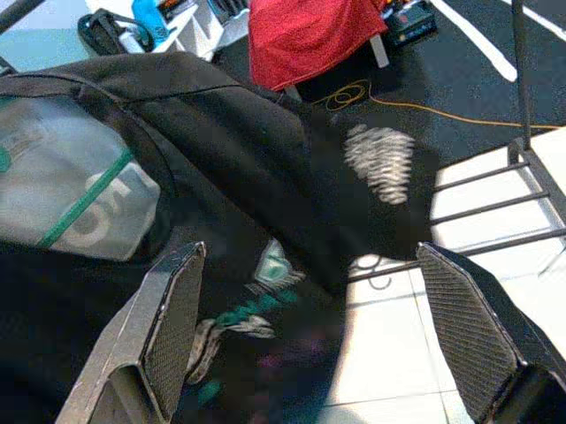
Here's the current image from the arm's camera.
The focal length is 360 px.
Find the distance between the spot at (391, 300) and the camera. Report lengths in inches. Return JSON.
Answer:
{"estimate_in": 35.7}
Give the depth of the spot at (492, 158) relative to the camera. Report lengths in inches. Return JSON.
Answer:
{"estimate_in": 41.7}
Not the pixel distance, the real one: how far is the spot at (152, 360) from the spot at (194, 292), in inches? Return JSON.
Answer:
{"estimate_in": 1.2}
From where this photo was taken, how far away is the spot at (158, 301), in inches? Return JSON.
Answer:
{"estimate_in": 3.2}
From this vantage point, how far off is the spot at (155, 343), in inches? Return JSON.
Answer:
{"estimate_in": 2.9}
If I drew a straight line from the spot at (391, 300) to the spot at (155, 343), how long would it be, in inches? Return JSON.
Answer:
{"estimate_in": 35.8}
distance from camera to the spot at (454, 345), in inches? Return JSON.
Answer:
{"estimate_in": 3.6}
